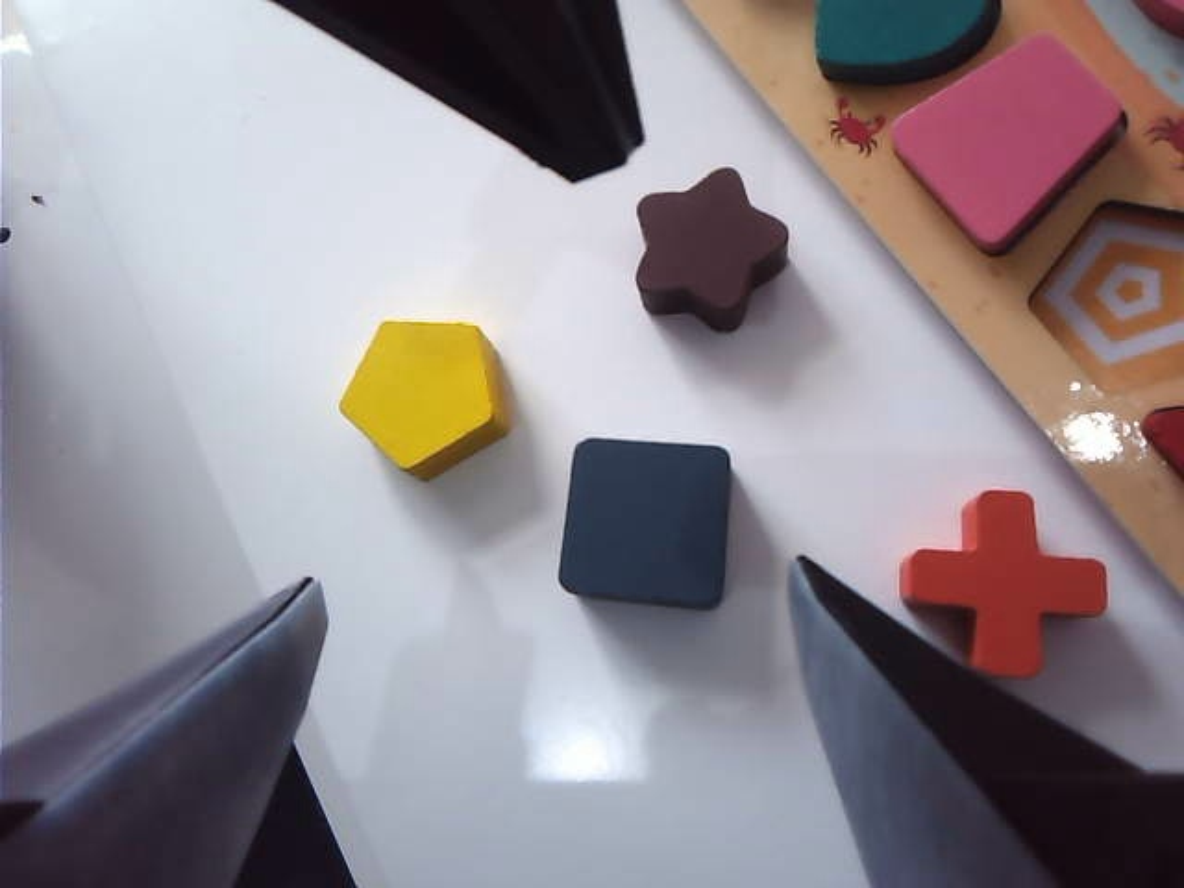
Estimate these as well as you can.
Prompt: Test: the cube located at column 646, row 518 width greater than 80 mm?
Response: No

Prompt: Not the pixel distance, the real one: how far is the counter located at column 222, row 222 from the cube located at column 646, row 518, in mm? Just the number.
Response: 140

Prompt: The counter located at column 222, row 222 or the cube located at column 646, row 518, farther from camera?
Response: counter

